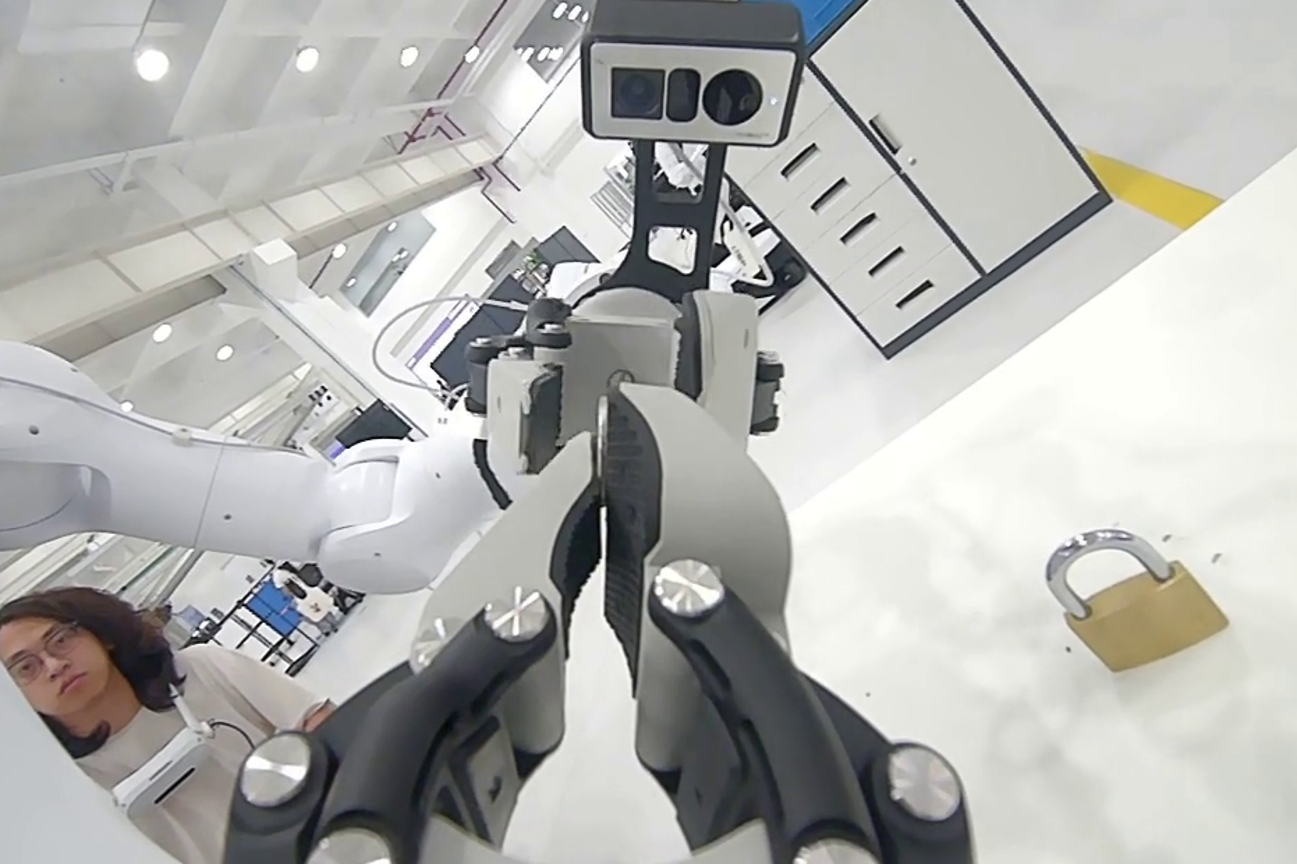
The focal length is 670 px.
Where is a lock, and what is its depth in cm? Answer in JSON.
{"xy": [1145, 616], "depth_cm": 23.3}
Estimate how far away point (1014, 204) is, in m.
1.70
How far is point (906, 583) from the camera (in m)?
0.38
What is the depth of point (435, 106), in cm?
577.3
